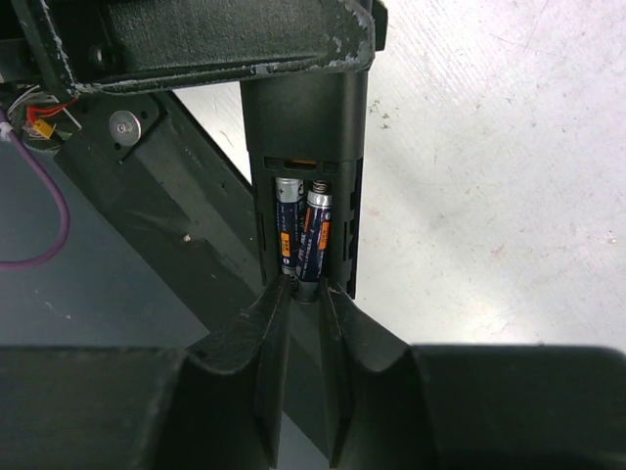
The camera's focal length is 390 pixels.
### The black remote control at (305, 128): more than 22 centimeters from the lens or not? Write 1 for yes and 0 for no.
0

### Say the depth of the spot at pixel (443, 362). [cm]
I'd estimate 3.3 centimeters.

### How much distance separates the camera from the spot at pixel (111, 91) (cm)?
Estimated at 10.4 centimeters.

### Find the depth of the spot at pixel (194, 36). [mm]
I'd estimate 103 millimeters.

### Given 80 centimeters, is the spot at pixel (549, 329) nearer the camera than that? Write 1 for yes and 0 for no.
1

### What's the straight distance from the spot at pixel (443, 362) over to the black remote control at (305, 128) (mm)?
Somewhere around 95 millimeters.

